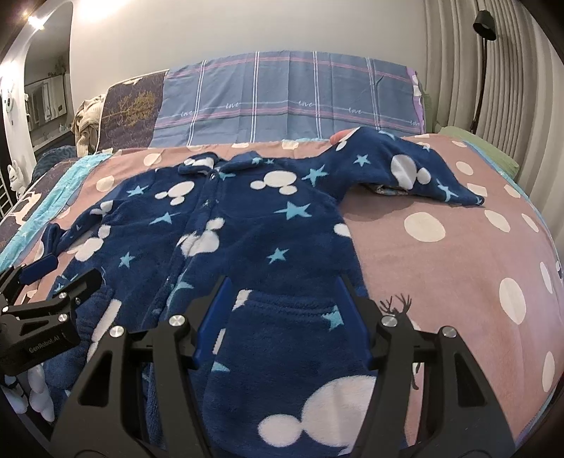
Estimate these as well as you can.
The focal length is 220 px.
Input: Please tell me the depth of the point at x=315, y=401 as seen from the camera.
a. 119 millimeters
b. 80 millimeters
Output: a.
Input: Work out how far the point at x=100, y=178 is from the camera's viewpoint.
a. 545 millimeters
b. 264 millimeters
Output: a.
Input: What's the distance from my viewpoint to the point at x=206, y=76?
a. 633 millimeters
b. 434 millimeters
c. 925 millimeters
d. 1352 millimeters
Output: c.
Input: How far away does the point at x=435, y=260 sit from the point where this was shot?
a. 443 millimeters
b. 116 millimeters
c. 227 millimeters
Output: c.
Input: distance from camera to the point at x=262, y=190?
a. 382 millimeters
b. 263 millimeters
Output: a.
Input: When you look at this photo, can you tell me which of the two, the point at x=158, y=163 or the point at x=115, y=299, is positioned farther away from the camera that took it?
a. the point at x=158, y=163
b. the point at x=115, y=299
Output: a.
